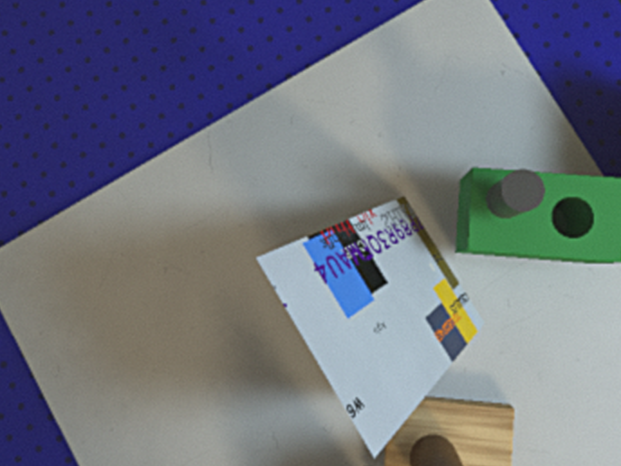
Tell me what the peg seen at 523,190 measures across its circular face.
Around 0.7 inches
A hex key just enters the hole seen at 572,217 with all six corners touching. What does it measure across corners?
Around 0.8 inches
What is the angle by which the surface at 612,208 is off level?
Around 0 deg
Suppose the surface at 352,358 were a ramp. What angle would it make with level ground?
Around 60 deg
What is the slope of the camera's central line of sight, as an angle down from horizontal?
Around 84 deg
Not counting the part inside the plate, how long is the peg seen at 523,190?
Around 1.5 inches
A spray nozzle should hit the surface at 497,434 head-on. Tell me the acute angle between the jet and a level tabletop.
Around 90 deg
